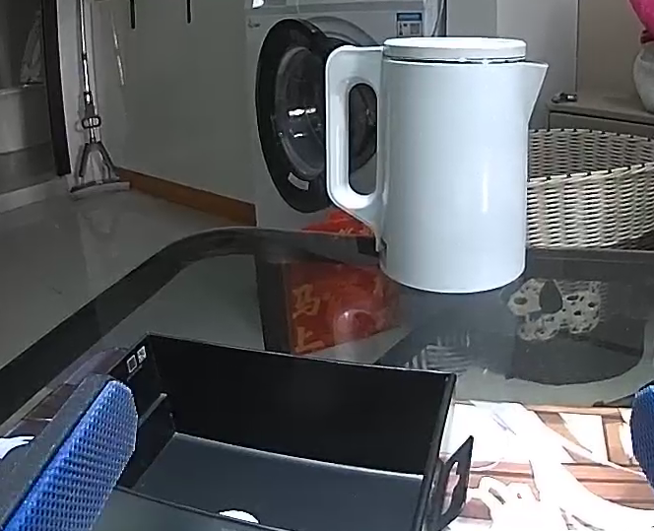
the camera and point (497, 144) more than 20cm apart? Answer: Yep
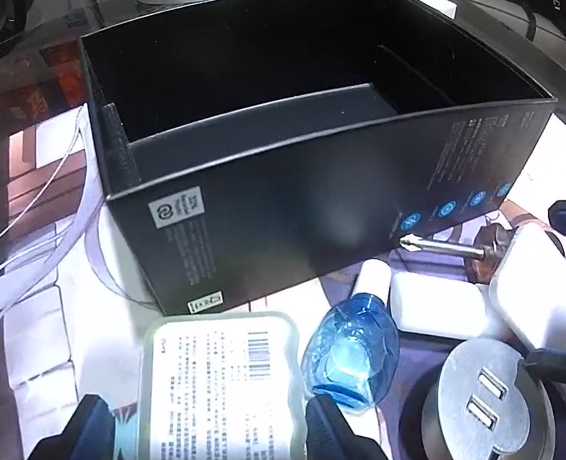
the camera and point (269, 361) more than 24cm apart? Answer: Nope
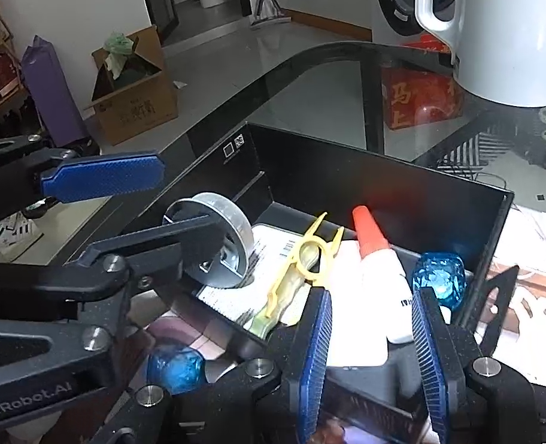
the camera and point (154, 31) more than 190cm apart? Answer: Nope
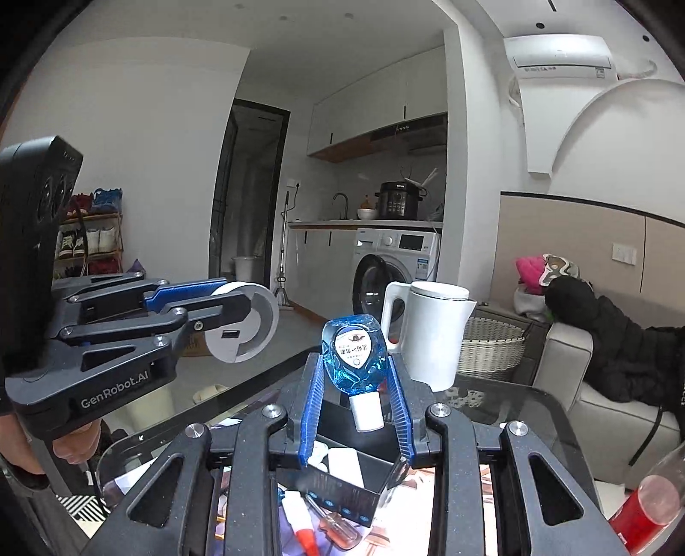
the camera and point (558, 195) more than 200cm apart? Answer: Nope
